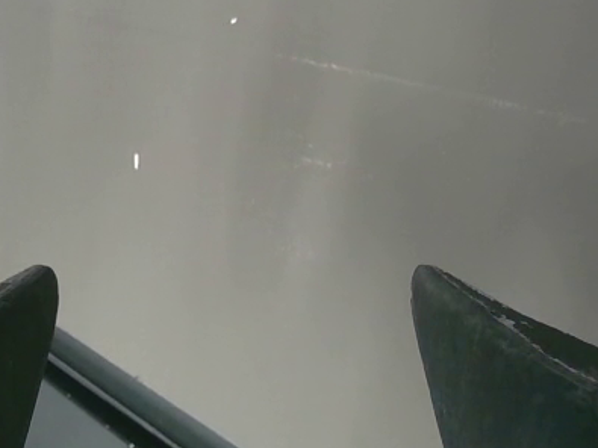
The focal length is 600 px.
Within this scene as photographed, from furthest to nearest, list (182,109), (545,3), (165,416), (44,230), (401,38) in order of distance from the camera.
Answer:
1. (44,230)
2. (165,416)
3. (182,109)
4. (401,38)
5. (545,3)

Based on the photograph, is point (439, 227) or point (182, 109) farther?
point (182, 109)

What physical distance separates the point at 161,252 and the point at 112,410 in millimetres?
115

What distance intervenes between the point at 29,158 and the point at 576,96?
0.968 feet

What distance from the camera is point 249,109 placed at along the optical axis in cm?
25.3

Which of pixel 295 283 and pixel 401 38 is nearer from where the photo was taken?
pixel 401 38

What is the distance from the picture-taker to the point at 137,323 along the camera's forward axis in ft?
1.02

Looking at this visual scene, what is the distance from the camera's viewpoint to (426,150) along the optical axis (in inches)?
8.42

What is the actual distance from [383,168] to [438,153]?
2.1cm

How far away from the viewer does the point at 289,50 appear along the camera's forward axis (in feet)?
0.78

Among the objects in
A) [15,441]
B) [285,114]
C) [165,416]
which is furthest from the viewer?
[165,416]

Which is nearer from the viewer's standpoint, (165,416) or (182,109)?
(182,109)

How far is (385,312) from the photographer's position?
0.23 m

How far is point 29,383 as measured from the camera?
0.13 metres

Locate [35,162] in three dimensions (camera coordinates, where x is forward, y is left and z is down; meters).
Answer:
(0.343, 0.158, -0.037)

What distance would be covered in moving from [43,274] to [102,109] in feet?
0.62

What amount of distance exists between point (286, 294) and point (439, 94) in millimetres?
104

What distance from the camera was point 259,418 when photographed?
27.5 centimetres

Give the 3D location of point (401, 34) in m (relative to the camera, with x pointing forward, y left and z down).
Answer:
(0.212, -0.036, -0.068)

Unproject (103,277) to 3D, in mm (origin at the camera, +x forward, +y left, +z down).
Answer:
(323, 108, 30)

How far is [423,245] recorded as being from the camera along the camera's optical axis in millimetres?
220

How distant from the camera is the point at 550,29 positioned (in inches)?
7.34

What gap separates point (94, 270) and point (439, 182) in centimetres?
20.3
